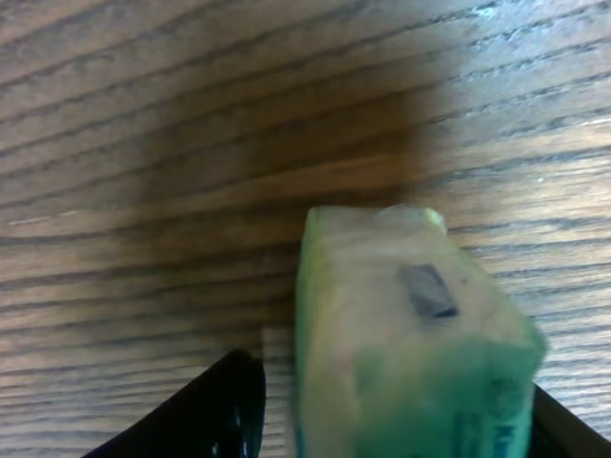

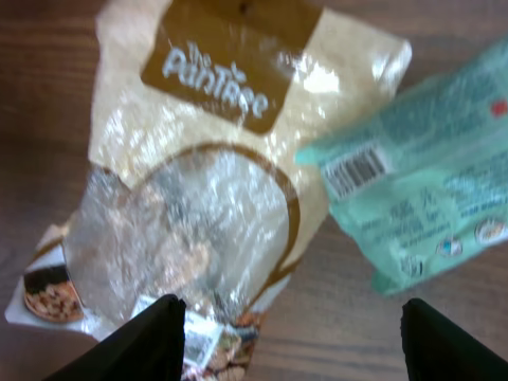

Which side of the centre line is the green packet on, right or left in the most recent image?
right
